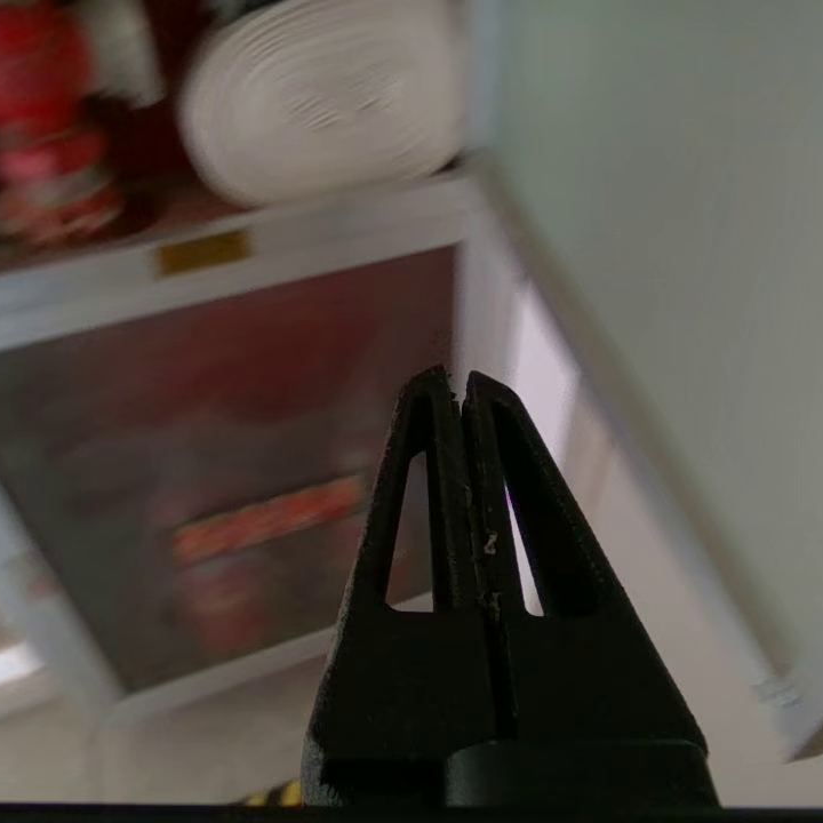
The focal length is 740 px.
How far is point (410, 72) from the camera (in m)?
0.721
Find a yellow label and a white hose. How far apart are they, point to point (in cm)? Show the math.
Yellow label: at (216, 249), depth ≈ 72.4 cm
White hose: at (324, 101), depth ≈ 71.5 cm
Difference across the image ≈ 17.6 cm
Depth difference = 72.4 - 71.5 = 0.9 cm
Distance = sqrt(difference across the image^2 + depth difference^2) = sqrt(17.6^2 + 0.9^2) = 17.6 cm
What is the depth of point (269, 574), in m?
1.088
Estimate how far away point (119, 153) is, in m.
0.737
